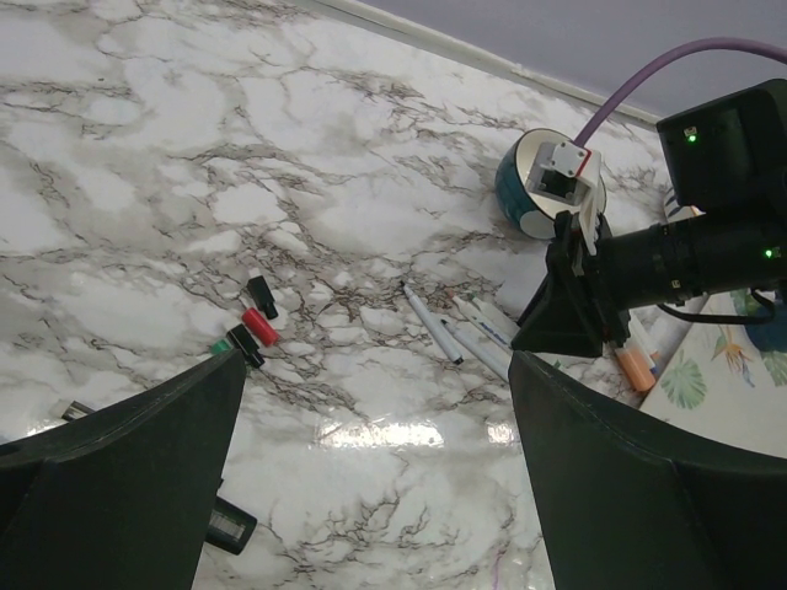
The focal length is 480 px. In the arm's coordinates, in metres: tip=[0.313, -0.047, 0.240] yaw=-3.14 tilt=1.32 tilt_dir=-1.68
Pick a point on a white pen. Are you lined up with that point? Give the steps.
White pen: pixel (435, 328)
Where the gripper would land if lowered vertically: (263, 448)
Gap right in the image ≈ 0.134 m
Gap up in the image ≈ 0.106 m
Image right, in the arm's axes = (cos(yaw), sin(yaw)) = (cos(-3.14), sin(-3.14)) = (-1.000, -0.002)
Image up, in the arm's axes = (-sin(yaw), cos(yaw)) = (0.002, -1.000)
Move = gap right · image right + gap up · image up = 0.134 · (-1.000, -0.002) + 0.106 · (0.002, -1.000) = (-0.134, -0.106) m
New position = tip + move = (0.313, -0.047) + (-0.134, -0.106) = (0.179, -0.153) m
Length of the move = √((-0.134)² + (-0.106)²) = 0.171 m
Lined up (within 0.02 m)? 0.171 ≥ 0.02, so no
